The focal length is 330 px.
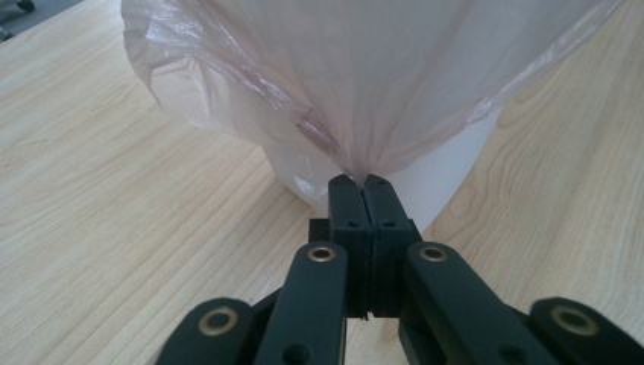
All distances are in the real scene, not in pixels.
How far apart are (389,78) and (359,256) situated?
0.06 m

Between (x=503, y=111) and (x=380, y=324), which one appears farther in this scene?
(x=503, y=111)

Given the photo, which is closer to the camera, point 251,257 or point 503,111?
point 251,257

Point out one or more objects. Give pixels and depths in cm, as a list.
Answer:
- bag (357, 84): 10.8 cm

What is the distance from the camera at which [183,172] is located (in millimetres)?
223

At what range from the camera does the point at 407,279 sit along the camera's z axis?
7.1 cm

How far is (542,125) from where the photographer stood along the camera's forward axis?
8.53 inches

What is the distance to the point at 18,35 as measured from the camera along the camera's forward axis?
1.151ft

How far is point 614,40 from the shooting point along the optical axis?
0.26 m

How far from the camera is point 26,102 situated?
28.4 cm

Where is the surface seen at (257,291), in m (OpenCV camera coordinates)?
(-0.034, 0.057, 0.173)

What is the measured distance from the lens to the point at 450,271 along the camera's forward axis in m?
0.07

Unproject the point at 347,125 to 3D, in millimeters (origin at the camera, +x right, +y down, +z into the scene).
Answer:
(9, -20, 117)

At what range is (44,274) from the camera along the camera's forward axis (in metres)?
0.19

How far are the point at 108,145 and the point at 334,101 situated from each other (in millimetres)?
210

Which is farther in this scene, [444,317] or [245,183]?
[245,183]

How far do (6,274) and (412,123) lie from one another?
0.24 m
